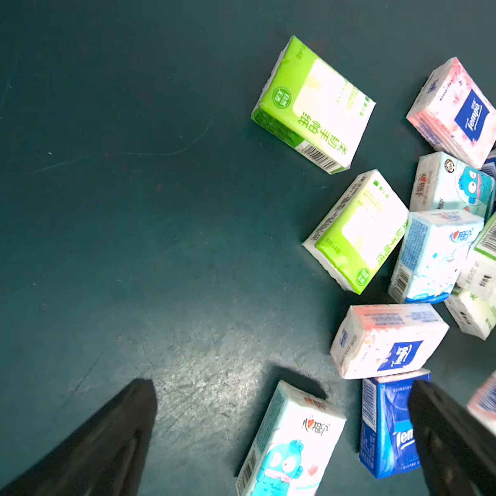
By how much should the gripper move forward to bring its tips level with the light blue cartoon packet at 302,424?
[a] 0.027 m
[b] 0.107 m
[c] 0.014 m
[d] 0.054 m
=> d
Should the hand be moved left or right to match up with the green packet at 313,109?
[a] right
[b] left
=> a
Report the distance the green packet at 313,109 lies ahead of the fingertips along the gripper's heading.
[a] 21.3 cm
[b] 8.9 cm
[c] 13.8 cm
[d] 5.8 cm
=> c
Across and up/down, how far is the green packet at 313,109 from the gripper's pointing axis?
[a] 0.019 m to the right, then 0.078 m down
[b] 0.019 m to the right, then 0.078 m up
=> b
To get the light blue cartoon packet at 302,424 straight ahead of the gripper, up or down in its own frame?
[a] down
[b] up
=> a
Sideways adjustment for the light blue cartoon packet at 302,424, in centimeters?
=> 1.2 cm to the right
